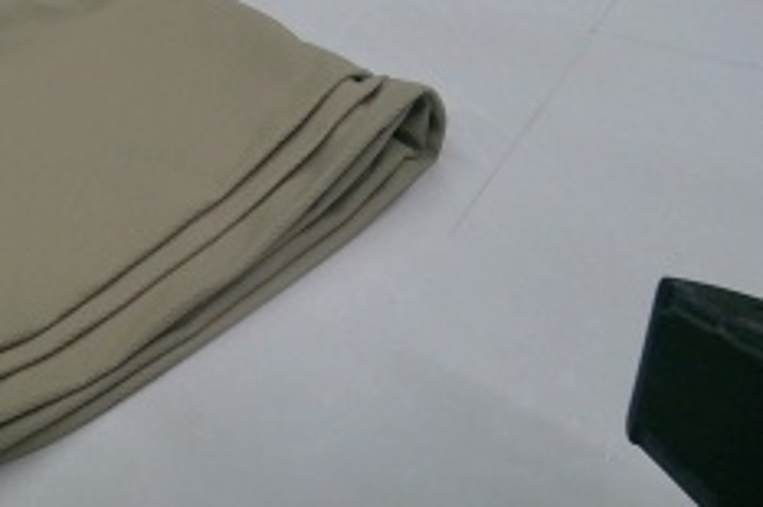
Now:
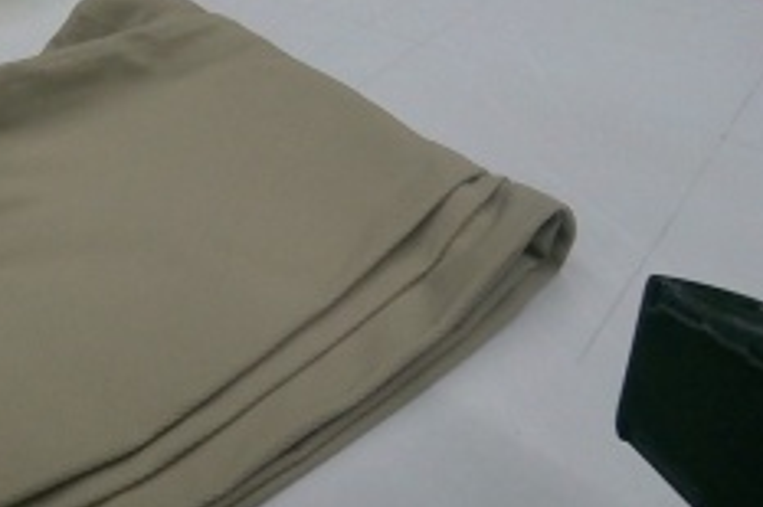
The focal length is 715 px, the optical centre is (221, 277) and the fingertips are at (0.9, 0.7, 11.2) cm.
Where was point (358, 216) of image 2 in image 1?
[248, 116]
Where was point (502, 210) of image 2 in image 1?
[378, 101]
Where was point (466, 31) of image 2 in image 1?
out of view
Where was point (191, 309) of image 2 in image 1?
[94, 207]
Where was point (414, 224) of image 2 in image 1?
[300, 119]
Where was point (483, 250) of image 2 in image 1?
[357, 138]
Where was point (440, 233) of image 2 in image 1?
[322, 125]
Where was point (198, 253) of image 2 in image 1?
[100, 158]
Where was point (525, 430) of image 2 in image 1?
[402, 297]
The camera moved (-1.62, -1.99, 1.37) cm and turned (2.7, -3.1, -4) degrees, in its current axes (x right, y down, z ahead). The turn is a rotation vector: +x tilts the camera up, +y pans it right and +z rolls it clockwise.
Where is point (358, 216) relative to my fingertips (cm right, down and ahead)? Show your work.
Same point in image 1: (248, 116)
Lens distortion: small
Corrected for the turn = (248, 116) rotated by (-2.7, 3.1, 4) degrees = (296, 154)
Shift in x = 296 - 358 = -62 px
Pixels from centre = 296 - 221 = 75 px
Depth = (focal length * move right - pixels from centre * move ahead) / shift = (715 * (-1.62) - 75 * 1.37) / (-62) = (-1158.3 - 102.75) / (-62) = -1261.05 / (-62) = 20.3 cm
Right of the camera = (x - centre x) * depth / focal length = (358 - 221) * 20.3 / 715 = 3.9 cm
Down from the camera = (y - centre y) * depth / focal length = (216 - 277) * 20.3 / 715 = -1.7 cm
Offset = (right, down, depth) - fingertips = (3.9, -1.7, 20.3) - (0.9, 0.7, 11.2) = (3.0, -2.4, 9.1) cm
Between the fingers? no
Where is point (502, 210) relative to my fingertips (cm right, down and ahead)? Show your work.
Same point in image 1: (378, 101)
Lens distortion: small
Corrected for the turn = (378, 101) rotated by (-2.7, 3.1, 4) degrees = (428, 147)
Shift in x = 428 - 502 = -74 px
Pixels from centre = 428 - 221 = 207 px
Depth = (focal length * move right - pixels from centre * move ahead) / shift = (715 * (-1.62) - 207 * 1.37) / (-74) = (-1158.3 - 283.59) / (-74) = -1441.89 / (-74) = 19.5 cm
Right of the camera = (x - centre x) * depth / focal length = (502 - 221) * 19.5 / 715 = 7.7 cm
Down from the camera = (y - centre y) * depth / focal length = (210 - 277) * 19.5 / 715 = -1.8 cm
Offset = (right, down, depth) - fingertips = (7.7, -1.8, 19.5) - (0.9, 0.7, 11.2) = (6.8, -2.5, 8.3) cm
Between the fingers? no
